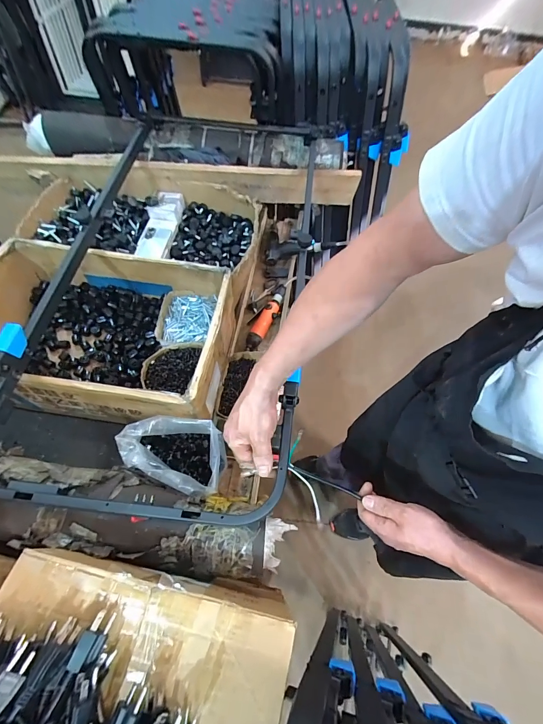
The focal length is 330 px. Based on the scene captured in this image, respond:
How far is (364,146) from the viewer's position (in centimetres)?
108.1

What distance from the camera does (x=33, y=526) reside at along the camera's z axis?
465mm

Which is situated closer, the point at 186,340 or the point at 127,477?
the point at 127,477

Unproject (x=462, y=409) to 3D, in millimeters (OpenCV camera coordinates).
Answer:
(201, 51, 337)

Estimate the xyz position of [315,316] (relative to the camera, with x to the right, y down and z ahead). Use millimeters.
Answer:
(58, -57, 433)

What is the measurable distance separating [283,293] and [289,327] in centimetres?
54.9

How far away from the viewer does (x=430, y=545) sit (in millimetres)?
427

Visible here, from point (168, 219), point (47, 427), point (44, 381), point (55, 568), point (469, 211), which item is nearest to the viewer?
point (469, 211)

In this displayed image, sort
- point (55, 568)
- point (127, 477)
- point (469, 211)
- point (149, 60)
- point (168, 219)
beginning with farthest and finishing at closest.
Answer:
1. point (149, 60)
2. point (168, 219)
3. point (127, 477)
4. point (55, 568)
5. point (469, 211)

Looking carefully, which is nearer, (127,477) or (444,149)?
(444,149)

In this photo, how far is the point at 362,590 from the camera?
1148mm

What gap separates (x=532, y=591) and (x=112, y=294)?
38.56 inches

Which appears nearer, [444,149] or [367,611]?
[444,149]

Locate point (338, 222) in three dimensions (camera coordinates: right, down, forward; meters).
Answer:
(0.243, -0.493, 1.202)

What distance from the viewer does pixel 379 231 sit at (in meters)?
0.391

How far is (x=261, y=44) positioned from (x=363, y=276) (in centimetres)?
93.7

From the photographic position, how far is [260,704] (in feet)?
1.053

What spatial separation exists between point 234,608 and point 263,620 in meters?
0.035

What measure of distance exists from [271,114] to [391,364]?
4.023ft

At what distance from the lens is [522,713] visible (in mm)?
979

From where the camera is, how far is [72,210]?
1024 mm

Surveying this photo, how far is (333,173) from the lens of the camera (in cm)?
99.1

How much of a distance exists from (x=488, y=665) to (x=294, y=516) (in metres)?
0.799
